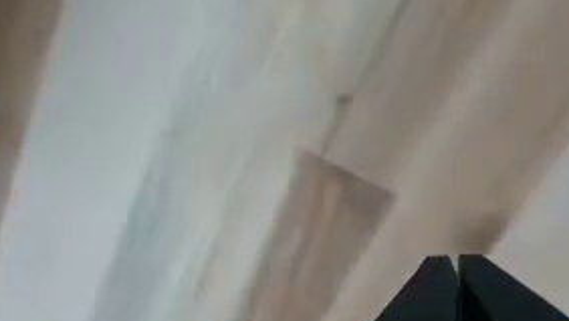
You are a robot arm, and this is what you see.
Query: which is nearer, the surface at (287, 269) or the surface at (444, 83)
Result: The surface at (444, 83)
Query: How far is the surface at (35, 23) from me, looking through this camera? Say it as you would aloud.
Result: Two hundred thirty-six millimetres
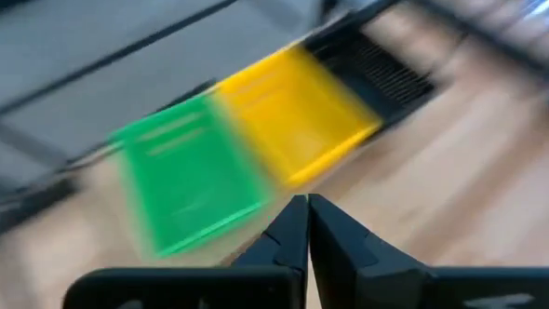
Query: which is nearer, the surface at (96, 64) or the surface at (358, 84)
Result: The surface at (358, 84)
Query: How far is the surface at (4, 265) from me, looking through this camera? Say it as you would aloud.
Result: Three hundred sixty-five millimetres
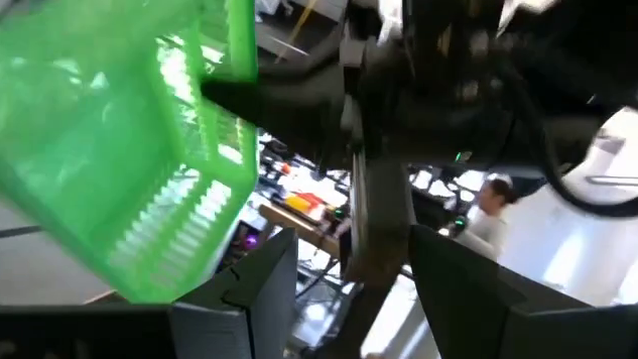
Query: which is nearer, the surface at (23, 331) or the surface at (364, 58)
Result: The surface at (23, 331)
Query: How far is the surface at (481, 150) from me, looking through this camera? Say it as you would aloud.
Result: One hundred sixty-five millimetres
